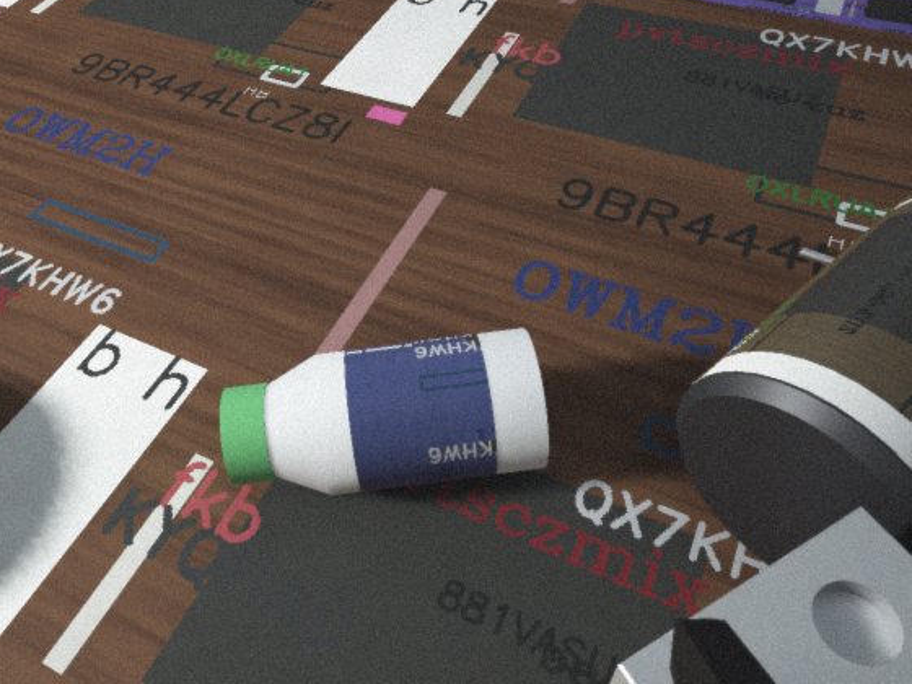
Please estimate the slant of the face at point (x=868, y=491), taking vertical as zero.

0 degrees

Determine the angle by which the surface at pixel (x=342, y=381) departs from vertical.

89 degrees

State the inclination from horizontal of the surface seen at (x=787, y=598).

0 degrees

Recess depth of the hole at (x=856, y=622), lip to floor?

5 millimeters

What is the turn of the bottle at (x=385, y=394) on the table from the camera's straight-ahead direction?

83 degrees

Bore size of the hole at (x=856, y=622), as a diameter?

16 millimeters

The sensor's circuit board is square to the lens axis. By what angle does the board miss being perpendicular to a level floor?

53 degrees

